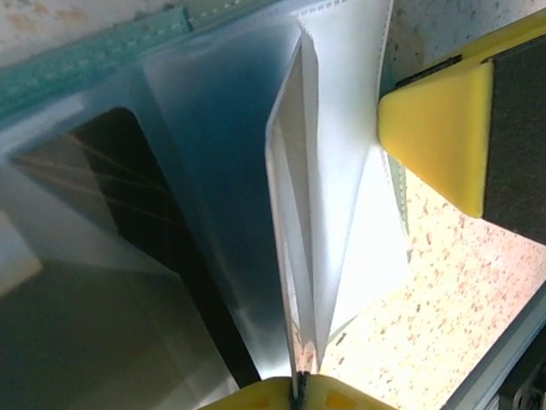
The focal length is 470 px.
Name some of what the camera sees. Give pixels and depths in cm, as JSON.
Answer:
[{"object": "card holder", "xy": [53, 66], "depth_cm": 7.9}]

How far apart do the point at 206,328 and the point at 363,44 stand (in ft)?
0.261

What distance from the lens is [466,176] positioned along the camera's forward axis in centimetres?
10.8

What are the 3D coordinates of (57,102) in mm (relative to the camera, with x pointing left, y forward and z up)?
(36, 80, 17)

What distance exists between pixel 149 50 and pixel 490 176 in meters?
0.078

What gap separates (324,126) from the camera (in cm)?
11.4

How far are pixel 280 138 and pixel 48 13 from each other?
0.137ft

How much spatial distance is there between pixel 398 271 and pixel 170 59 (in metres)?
0.114

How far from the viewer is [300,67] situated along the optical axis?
8.9 cm

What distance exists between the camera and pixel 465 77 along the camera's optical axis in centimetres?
10.0

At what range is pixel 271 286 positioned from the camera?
12.2cm

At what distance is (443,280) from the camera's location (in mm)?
196

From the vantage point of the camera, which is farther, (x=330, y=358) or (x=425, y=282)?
(x=425, y=282)

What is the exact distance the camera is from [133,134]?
90 millimetres

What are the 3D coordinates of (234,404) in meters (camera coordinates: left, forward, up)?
(0.006, 0.075, -0.033)

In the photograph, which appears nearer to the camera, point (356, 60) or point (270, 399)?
point (270, 399)

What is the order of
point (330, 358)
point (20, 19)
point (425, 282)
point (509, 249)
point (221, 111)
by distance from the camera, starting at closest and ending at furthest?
point (20, 19) → point (221, 111) → point (330, 358) → point (425, 282) → point (509, 249)

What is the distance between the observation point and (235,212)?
10.9cm
